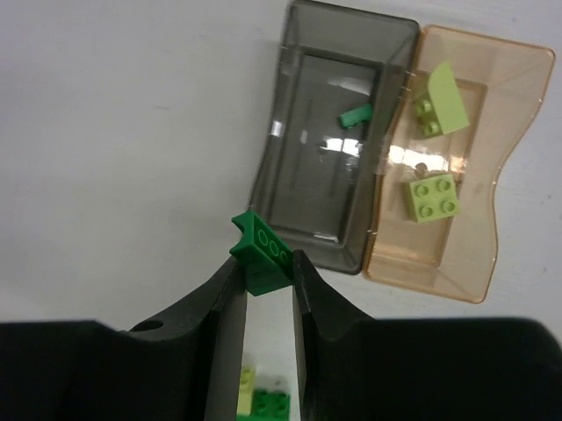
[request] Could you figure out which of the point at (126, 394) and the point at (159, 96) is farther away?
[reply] point at (159, 96)
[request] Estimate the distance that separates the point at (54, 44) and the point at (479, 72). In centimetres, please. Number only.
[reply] 33.0
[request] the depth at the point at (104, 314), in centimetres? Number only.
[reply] 30.2
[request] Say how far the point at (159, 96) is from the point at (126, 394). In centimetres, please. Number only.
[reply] 27.5
